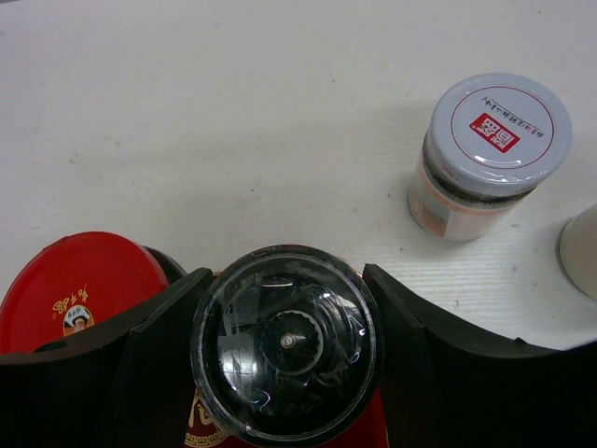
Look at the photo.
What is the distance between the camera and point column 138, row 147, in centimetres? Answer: approx. 31.5 cm
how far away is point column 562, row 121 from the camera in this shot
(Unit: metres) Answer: approx. 0.163 m
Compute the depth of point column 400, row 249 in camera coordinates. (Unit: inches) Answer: approx. 9.9 in
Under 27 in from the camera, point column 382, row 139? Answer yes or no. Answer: yes
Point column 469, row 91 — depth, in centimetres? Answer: approx. 17.5 cm
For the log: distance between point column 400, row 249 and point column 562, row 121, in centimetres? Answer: approx. 11.9 cm
